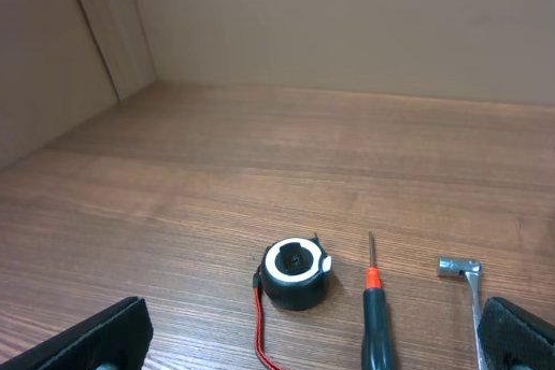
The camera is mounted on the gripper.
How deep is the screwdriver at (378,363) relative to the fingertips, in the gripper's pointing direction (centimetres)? 7.8
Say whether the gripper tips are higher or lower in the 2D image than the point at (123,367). higher
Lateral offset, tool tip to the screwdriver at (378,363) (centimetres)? right: 3.8
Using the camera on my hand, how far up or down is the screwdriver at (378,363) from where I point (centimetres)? down: 12.2
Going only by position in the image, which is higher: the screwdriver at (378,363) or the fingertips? the fingertips
